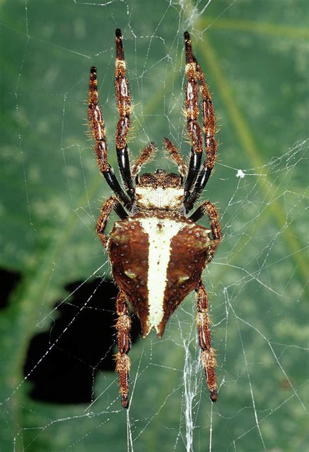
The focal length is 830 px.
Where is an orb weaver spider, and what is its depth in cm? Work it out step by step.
Position in the image: (158, 219)
Opposite edges: (117, 29), (127, 404)
Size in pixels = √((127 − 117)² + (404 − 29)²) = 375 px
Physical size ≈ 4.0 cm
Depth = focal length × physical size ÷ size in pixels = 830 × 4.0 ÷ 375 = 8.9 cm
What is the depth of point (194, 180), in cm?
9.5
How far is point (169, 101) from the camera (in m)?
0.096
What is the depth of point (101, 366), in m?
0.100
